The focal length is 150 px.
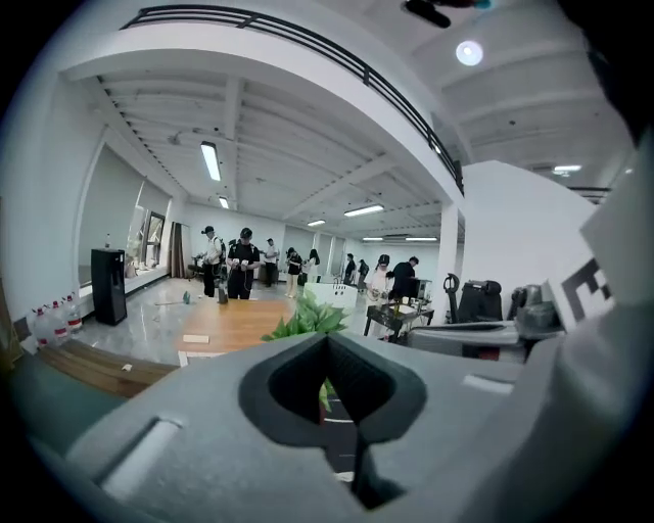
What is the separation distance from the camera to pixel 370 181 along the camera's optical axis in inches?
103.58

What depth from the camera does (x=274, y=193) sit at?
3.768 m

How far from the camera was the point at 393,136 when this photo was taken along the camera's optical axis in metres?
1.210

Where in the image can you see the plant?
(307,314)

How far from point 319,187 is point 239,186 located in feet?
6.770

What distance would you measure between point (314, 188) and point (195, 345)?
3.389 metres

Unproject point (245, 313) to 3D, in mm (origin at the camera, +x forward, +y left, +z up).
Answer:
(1389, 811, -539)

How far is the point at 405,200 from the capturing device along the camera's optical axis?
313.9 cm

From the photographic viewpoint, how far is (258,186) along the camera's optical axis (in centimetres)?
336.8

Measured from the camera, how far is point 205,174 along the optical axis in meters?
2.640

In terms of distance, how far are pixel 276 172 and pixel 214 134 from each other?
1.323m

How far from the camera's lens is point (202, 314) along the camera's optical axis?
44.68 inches

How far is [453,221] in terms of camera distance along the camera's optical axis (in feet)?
7.338

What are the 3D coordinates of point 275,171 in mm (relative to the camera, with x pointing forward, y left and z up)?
(2655, 996, 1705)

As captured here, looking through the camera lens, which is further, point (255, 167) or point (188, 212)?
point (188, 212)

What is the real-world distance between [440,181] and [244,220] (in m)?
5.264

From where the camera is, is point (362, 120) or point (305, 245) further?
point (305, 245)

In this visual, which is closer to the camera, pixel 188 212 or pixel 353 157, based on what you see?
pixel 353 157
